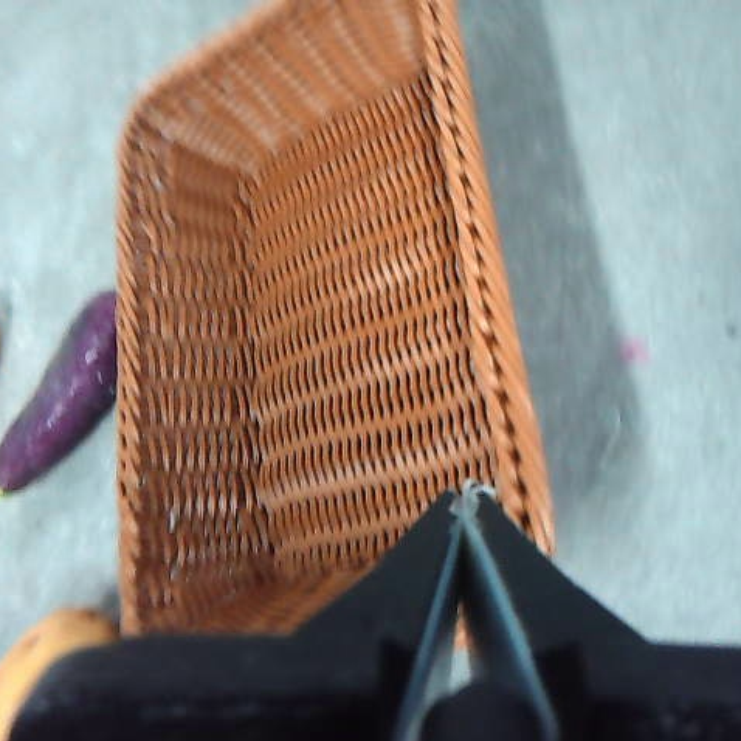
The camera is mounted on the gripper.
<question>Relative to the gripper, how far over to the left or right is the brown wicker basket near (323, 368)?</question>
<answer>Approximately 6.8 centimeters left.</answer>
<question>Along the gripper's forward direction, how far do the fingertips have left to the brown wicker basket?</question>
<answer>It's 18.7 centimeters.</answer>
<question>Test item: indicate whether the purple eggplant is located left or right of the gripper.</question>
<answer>Left, that's it.</answer>
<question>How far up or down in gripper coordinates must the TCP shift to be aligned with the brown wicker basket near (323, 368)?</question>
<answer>Go 4.4 centimeters down.</answer>
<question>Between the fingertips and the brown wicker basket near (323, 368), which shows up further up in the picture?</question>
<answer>In the picture, the brown wicker basket near (323, 368) appears further up.</answer>
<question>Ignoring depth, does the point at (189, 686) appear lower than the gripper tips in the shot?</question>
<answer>Yes.</answer>
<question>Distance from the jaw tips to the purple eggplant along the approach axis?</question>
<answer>23.9 centimeters more.</answer>
